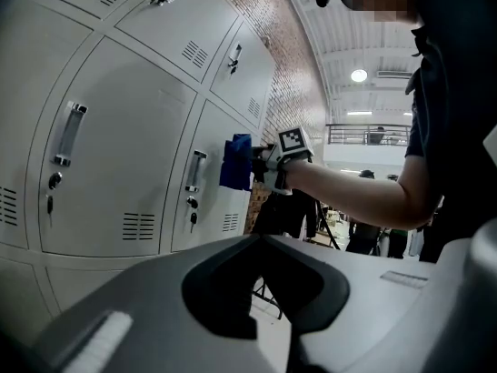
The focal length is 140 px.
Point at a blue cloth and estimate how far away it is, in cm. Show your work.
Position in the image: (236, 166)
Edge pixels: (234, 189), (237, 133)
Apparent span = √((237 − 234)² + (189 − 133)²) = 56 px
True span ≈ 15.6 cm
Distance from the camera = focal length × true span / apparent span = 140 × 15.6 / 56 = 39.0 cm
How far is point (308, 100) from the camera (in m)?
2.773
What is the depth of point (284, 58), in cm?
174.5
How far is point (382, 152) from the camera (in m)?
3.632
